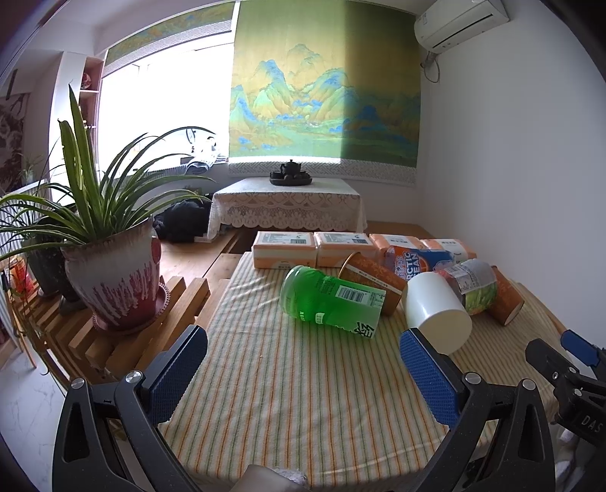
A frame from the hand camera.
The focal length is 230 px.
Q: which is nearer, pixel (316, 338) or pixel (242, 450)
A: Pixel (242, 450).
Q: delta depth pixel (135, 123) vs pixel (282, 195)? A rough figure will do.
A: 759 millimetres.
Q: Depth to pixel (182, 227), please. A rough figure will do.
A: 1249 millimetres.
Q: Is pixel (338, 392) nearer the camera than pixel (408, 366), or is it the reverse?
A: Pixel (408, 366).
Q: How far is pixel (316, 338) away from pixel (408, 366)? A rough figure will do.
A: 179 millimetres.
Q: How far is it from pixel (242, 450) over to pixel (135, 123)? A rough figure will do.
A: 3027 millimetres.
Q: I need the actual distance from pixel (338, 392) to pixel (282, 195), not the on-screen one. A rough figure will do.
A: 956 millimetres.
